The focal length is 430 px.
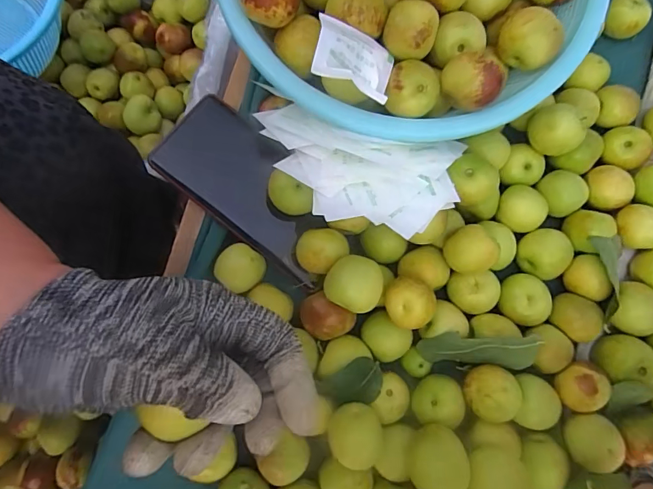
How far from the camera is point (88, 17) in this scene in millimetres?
518

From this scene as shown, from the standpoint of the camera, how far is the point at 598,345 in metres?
0.32

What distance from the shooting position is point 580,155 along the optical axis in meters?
0.33

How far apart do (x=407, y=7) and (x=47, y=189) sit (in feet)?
0.82

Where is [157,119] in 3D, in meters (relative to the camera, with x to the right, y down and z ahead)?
(-0.207, -0.155, 0.514)

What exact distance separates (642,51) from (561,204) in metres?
0.17

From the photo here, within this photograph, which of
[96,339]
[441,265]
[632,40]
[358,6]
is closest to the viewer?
[96,339]

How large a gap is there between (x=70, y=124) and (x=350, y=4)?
19.2 centimetres

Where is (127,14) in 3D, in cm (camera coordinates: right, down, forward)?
(-27.0, -31.3, 55.7)

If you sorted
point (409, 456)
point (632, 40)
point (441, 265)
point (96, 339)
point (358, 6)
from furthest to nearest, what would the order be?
point (632, 40), point (441, 265), point (409, 456), point (358, 6), point (96, 339)

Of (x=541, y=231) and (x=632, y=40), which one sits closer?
(x=541, y=231)

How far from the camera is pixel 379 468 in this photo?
0.31 meters

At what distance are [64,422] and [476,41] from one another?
499mm

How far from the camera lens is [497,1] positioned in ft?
0.94

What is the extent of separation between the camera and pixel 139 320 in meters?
0.17

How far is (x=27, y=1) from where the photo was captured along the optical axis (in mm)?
523

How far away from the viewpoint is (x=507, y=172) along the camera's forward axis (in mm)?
332

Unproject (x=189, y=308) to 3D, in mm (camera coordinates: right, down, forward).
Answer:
(-58, 26, 184)

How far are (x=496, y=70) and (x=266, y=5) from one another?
0.14m

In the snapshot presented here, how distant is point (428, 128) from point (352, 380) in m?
0.17

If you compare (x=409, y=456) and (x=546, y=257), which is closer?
(x=409, y=456)

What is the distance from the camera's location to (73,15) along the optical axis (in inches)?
20.31

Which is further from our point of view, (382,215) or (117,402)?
(382,215)
